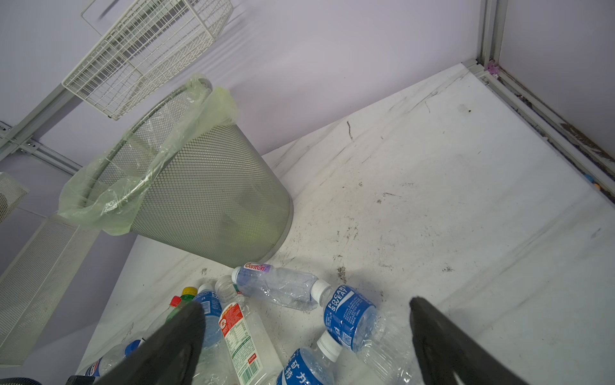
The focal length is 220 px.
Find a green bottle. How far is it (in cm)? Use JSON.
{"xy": [189, 293], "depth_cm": 46.4}
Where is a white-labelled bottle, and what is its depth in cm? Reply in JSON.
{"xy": [257, 364], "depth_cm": 29.1}
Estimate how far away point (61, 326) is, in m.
0.59
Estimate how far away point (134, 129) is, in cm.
42.1
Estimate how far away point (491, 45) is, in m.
0.47
